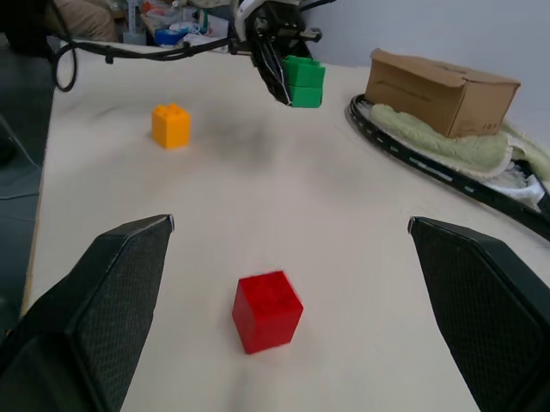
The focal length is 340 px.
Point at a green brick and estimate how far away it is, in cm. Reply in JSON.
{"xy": [304, 72], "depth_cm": 30.6}
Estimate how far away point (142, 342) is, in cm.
7.7
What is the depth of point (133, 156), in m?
0.344
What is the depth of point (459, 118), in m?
0.486
